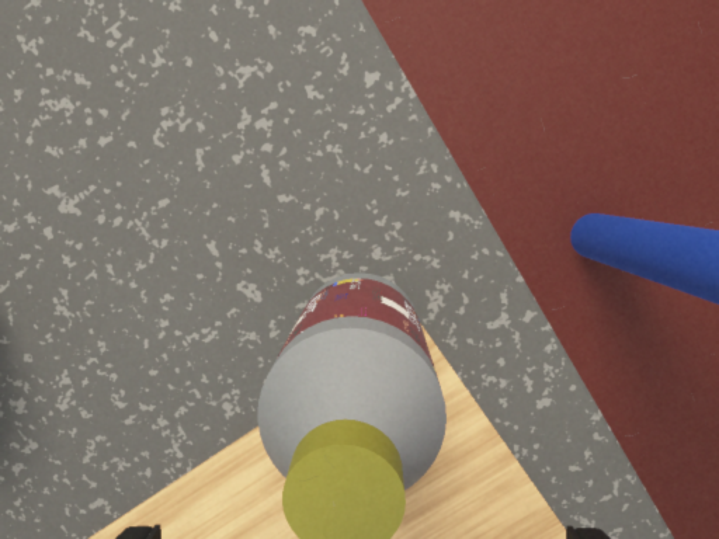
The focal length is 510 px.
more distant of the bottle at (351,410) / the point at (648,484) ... point at (648,484)
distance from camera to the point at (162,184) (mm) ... 255
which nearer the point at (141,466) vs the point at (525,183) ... point at (141,466)
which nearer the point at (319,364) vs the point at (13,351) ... point at (319,364)
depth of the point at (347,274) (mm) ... 257
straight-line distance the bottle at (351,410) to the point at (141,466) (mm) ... 200
